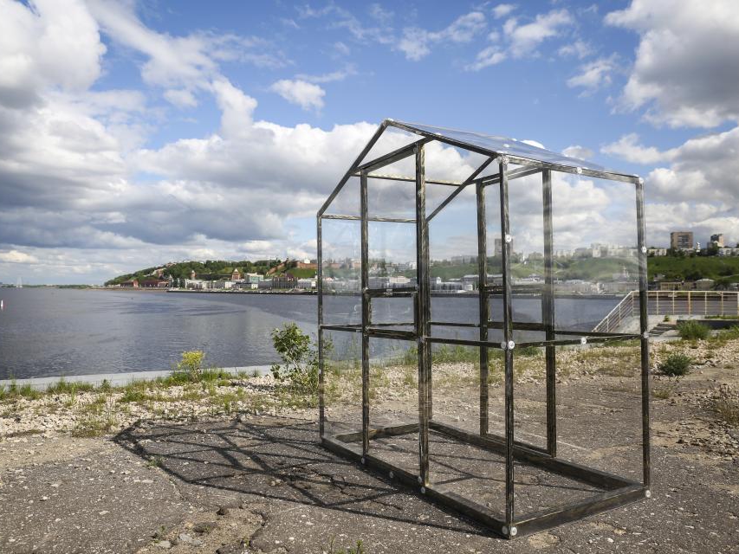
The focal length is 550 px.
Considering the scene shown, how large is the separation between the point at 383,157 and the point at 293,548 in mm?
3981

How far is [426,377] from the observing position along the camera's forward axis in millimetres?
6184

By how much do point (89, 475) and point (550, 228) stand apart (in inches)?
224

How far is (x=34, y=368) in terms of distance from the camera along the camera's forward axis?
29.4 meters

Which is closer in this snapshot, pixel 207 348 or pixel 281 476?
pixel 281 476

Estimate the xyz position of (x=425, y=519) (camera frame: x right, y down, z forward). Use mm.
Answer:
(484, 2087, 4741)

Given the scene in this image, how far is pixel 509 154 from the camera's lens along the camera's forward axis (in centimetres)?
453

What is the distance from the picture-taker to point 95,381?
12.2 m

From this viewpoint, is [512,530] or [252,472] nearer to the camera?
[512,530]

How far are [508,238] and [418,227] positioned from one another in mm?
1112

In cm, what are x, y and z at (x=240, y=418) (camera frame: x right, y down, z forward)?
(-207, 227, 883)

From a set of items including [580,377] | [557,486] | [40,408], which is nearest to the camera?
[557,486]

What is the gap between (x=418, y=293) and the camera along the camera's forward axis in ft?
17.9

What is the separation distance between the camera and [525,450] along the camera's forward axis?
6.47m

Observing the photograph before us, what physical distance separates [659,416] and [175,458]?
7.12 metres

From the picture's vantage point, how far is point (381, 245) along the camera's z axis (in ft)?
21.6

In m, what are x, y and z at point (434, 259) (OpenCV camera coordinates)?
(0.79, -0.22, 6.74)

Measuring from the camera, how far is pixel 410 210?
6.49 meters

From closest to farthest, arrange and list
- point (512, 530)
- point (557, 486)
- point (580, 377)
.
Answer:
1. point (512, 530)
2. point (557, 486)
3. point (580, 377)

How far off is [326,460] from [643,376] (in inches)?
142

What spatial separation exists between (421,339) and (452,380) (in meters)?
3.57

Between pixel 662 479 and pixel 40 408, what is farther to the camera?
pixel 40 408

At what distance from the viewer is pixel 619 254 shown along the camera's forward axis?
5424 millimetres
